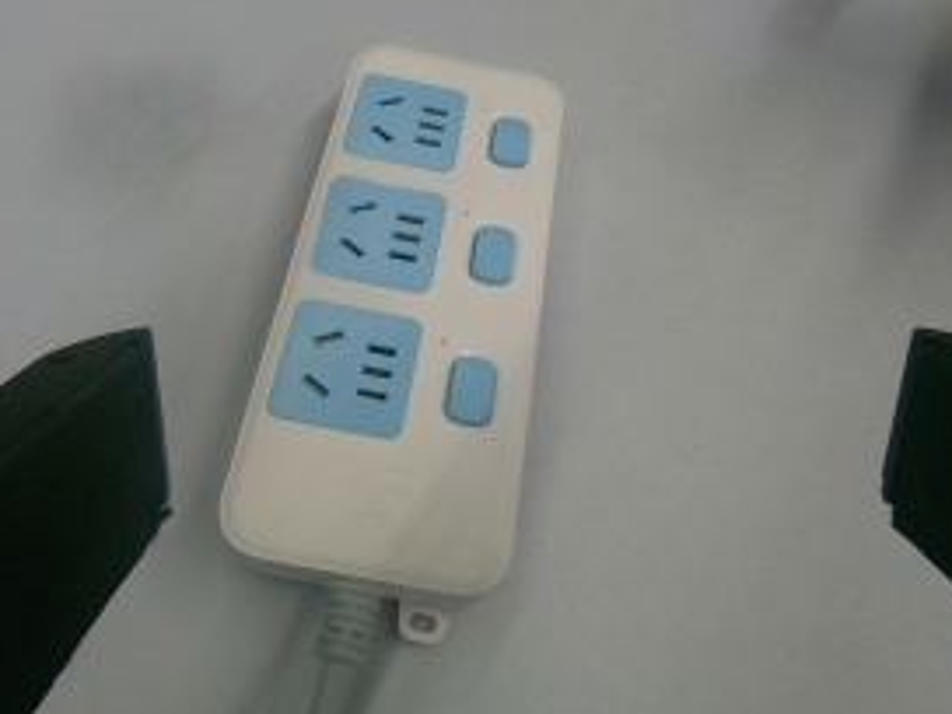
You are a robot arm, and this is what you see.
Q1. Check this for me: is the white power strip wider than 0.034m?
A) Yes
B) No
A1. A

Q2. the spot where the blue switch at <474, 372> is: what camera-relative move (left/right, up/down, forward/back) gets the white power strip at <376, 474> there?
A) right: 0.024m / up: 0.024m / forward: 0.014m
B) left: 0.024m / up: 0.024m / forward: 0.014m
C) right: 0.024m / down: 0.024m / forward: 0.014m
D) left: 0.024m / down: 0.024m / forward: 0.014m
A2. A

